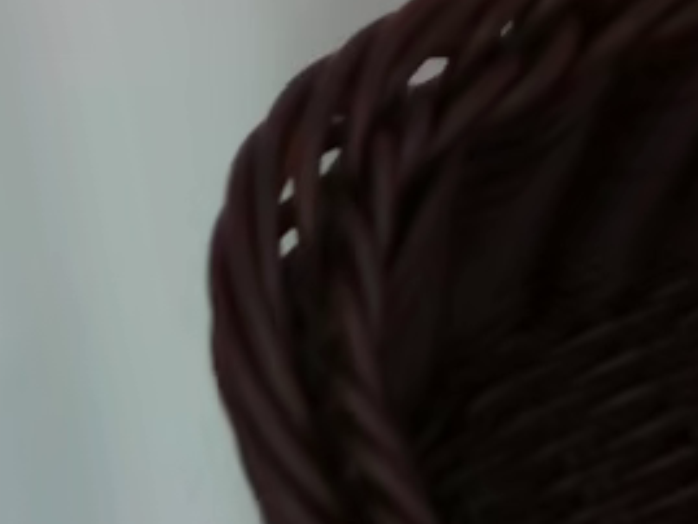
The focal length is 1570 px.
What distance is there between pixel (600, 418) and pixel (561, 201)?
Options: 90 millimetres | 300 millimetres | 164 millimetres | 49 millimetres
49 millimetres
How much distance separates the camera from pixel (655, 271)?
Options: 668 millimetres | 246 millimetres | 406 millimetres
246 millimetres
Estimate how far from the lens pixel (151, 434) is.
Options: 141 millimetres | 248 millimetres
248 millimetres
